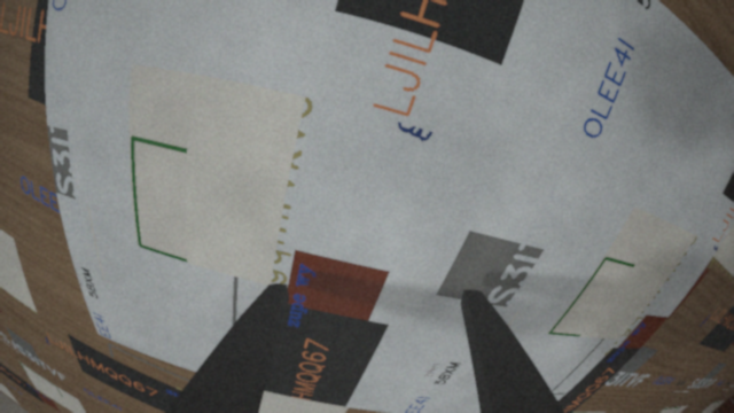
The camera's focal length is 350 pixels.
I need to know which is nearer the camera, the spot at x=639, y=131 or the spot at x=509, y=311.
spot at x=639, y=131

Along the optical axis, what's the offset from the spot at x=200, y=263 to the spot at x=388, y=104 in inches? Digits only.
-1.0

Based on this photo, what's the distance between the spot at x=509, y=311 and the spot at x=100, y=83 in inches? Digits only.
6.4

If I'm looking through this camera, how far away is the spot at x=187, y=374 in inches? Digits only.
6.0

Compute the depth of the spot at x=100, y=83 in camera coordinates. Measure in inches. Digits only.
3.1

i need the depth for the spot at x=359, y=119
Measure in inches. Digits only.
3.5

